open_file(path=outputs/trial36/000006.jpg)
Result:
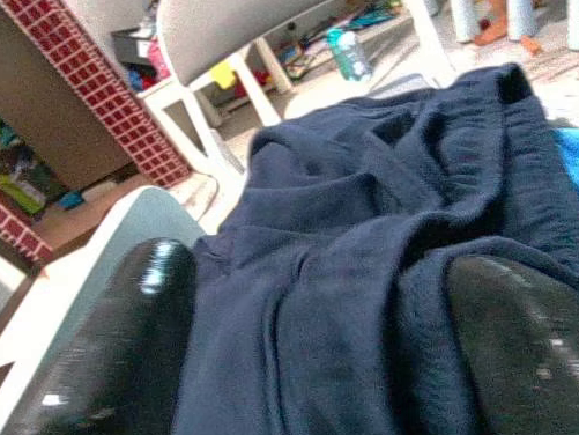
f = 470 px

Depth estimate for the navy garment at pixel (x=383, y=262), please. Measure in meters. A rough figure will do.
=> Its depth is about 0.14 metres.
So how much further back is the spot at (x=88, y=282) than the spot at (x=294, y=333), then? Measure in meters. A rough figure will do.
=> Just about 0.20 metres.
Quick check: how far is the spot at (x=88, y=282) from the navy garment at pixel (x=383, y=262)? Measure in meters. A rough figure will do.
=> Around 0.28 metres, point to point.
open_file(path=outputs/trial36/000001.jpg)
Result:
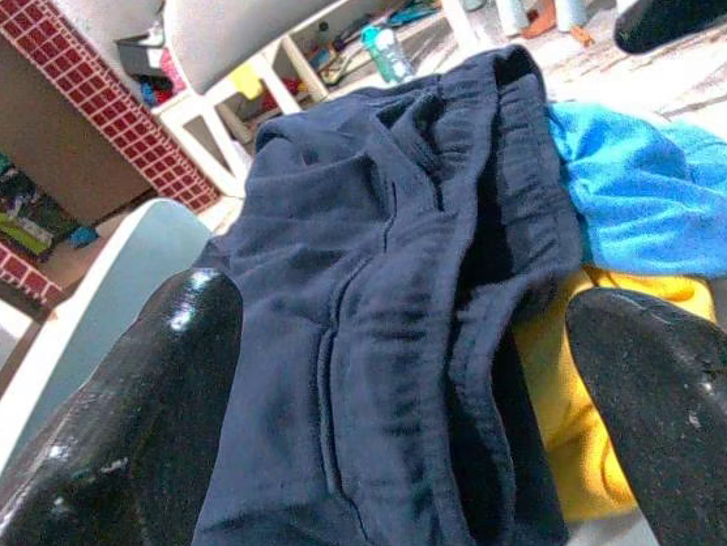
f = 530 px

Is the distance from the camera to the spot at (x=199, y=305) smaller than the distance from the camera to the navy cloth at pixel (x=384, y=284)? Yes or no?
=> Yes.
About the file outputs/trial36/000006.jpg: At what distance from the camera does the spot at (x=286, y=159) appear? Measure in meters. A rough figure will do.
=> That's 0.26 metres.
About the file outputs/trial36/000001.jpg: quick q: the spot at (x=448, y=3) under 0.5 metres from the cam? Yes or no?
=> No.
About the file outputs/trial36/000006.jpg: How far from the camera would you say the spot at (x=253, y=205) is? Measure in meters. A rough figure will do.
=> 0.23 metres, roughly.
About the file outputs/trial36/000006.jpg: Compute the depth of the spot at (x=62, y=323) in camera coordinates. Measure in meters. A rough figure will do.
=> The spot at (x=62, y=323) sits about 0.31 metres away.
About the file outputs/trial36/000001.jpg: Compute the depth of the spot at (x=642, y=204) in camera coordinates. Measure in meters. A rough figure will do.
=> Roughly 0.19 metres.
